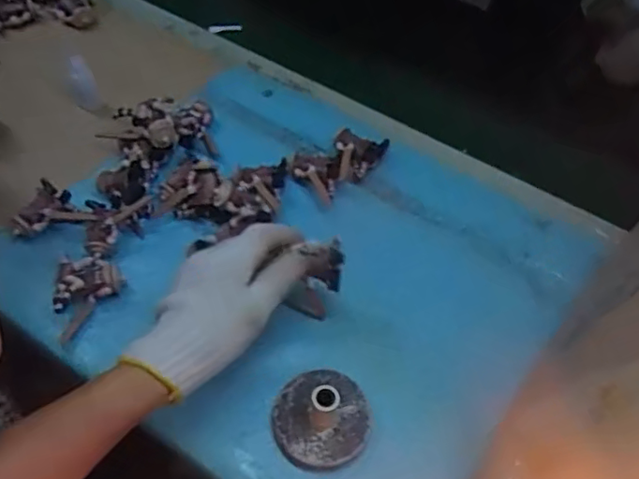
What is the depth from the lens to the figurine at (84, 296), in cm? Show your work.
Opposite edges: (66, 258), (66, 343)
True size across the line of sight ≈ 7.7 cm
Apparent size = 343 − 258 = 85 px
Focal length ≈ 590 px
Depth = focal length × true size / apparent size = 590 × 7.7 / 85 = 53.4 cm
